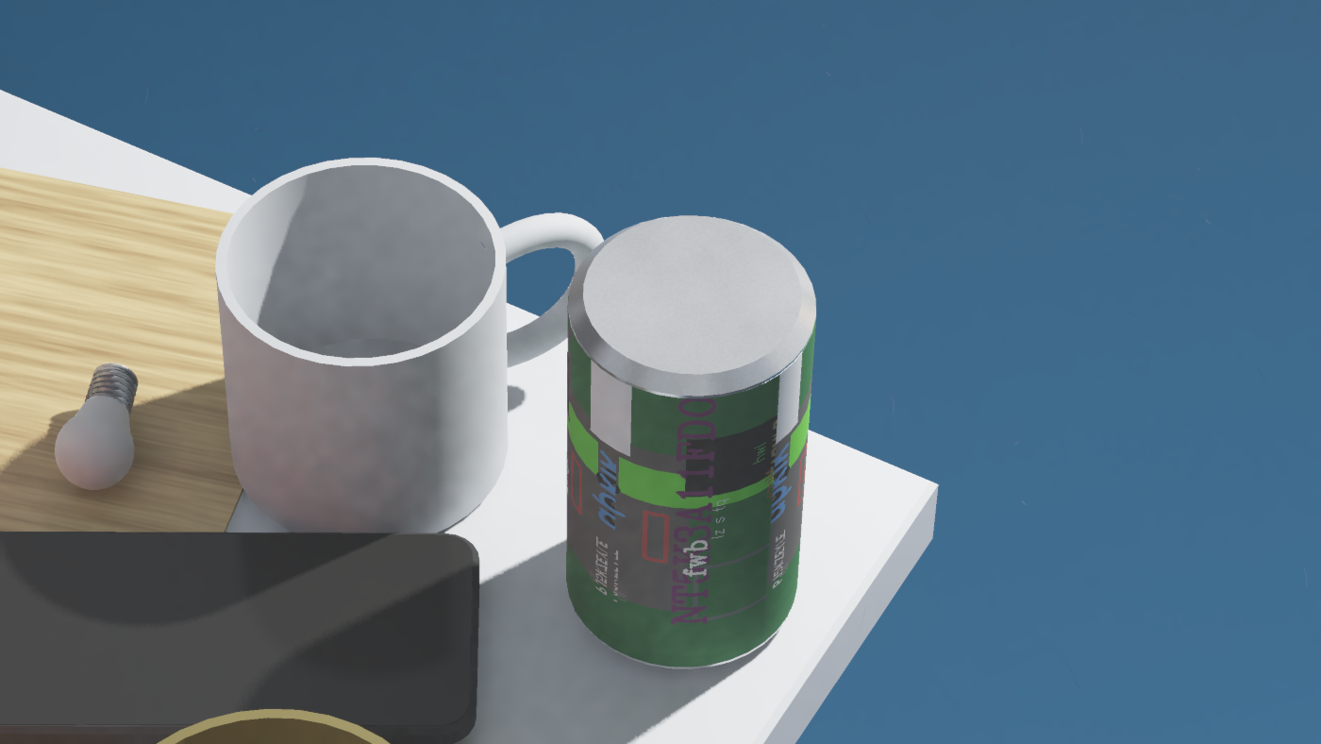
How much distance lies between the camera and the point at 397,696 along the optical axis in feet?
3.718

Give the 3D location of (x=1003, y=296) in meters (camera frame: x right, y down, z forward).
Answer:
(0.205, -0.045, 2.449)

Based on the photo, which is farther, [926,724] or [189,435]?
[926,724]

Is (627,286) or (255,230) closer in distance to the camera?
(627,286)

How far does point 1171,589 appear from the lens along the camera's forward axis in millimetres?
2298

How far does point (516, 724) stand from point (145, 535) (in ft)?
0.402

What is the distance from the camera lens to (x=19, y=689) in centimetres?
113.2

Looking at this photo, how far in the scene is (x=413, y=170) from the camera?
46.27 inches

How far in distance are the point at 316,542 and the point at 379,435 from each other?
0.044 meters

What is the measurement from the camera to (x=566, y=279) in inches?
96.51

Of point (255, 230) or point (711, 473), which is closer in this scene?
point (711, 473)

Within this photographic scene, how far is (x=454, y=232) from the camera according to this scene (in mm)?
1183

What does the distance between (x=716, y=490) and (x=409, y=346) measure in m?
0.166

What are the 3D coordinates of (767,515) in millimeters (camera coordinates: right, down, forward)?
(29, 39, 1113)

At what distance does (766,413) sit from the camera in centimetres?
108.0

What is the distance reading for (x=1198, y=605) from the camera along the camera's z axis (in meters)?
2.290

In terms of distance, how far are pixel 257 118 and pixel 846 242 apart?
1.234 feet
